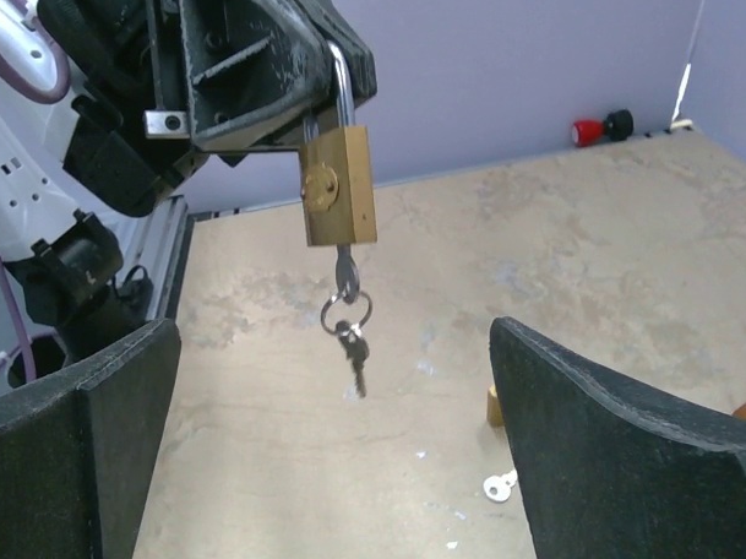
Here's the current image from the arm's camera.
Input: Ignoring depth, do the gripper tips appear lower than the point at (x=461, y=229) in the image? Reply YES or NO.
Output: YES
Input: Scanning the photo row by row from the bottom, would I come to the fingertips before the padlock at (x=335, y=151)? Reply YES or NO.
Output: YES
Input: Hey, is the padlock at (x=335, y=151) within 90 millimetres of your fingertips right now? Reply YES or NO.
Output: YES
